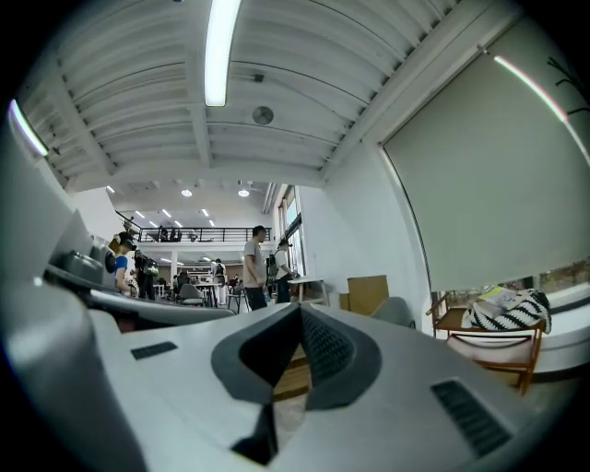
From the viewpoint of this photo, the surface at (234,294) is 3.29 metres away.
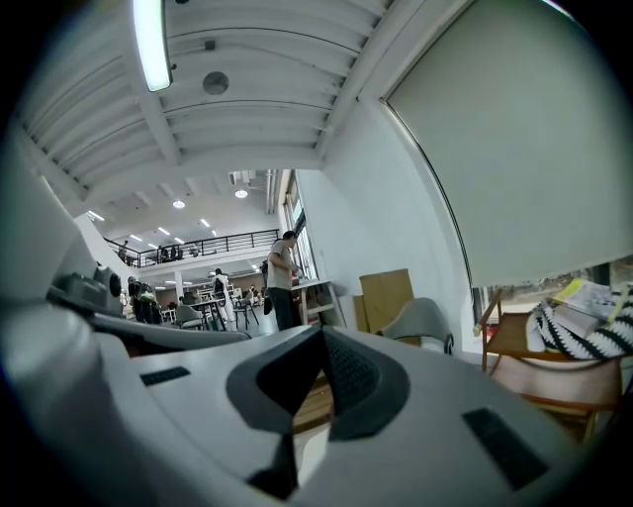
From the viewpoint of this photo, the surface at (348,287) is 1.90 metres away.
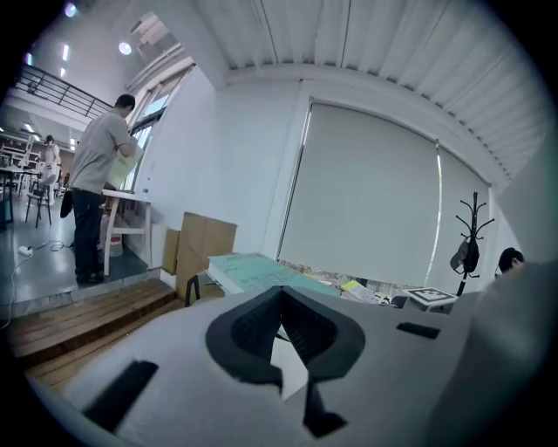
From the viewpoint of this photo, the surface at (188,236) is 1.14 metres away.
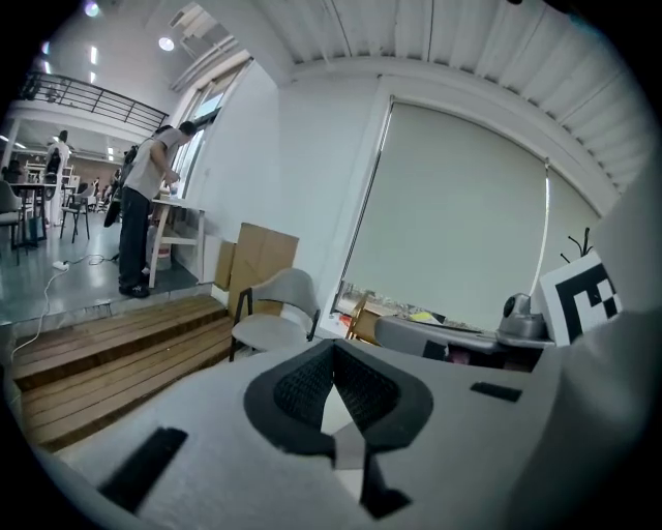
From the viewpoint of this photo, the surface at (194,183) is 1.60 metres away.
